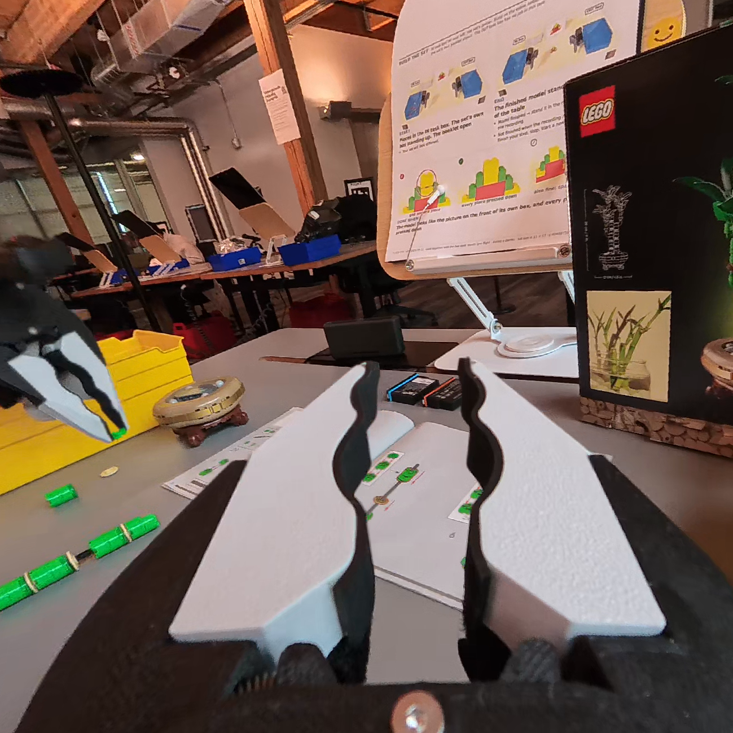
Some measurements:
Operator: I want to know how far pixel (395, 528) is from the camera.
Robot: 316 millimeters
Operator: What's the as-the-crow-flies distance from pixel (13, 701) to pixel (469, 197)?
Robot: 542 millimeters
Operator: How far is pixel (287, 62) from me, looking through this camera?
Robot: 3618 millimeters
Operator: For pixel (13, 701) and pixel (410, 339), whose distance to the camera is larger?
Robot: pixel (410, 339)
